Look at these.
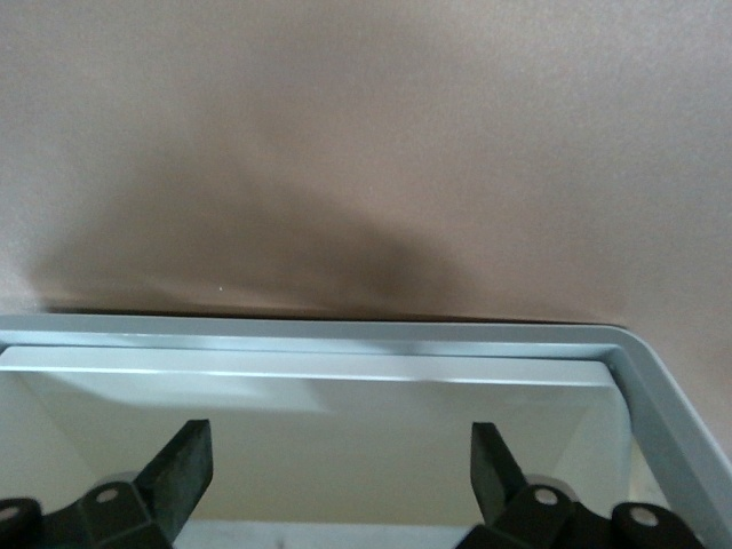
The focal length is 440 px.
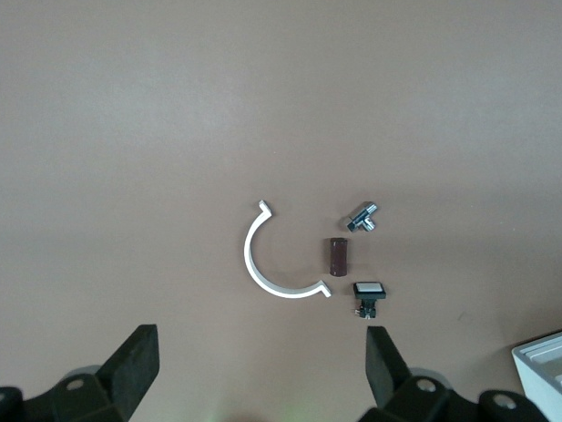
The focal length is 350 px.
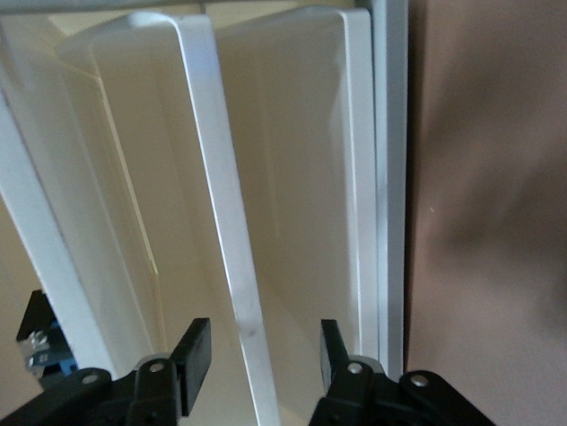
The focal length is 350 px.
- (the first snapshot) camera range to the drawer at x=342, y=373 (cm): 17.1
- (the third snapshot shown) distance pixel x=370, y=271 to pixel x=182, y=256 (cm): 34.4
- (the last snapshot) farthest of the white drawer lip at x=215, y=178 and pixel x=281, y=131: pixel x=281, y=131
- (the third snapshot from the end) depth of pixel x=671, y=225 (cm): 15.4
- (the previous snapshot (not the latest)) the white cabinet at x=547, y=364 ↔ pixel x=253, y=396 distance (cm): 52.6
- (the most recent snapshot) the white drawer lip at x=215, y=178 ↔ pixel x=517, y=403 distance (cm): 15.2
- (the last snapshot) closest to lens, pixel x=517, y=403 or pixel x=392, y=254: pixel x=517, y=403
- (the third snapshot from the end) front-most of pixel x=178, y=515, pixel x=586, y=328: pixel x=178, y=515
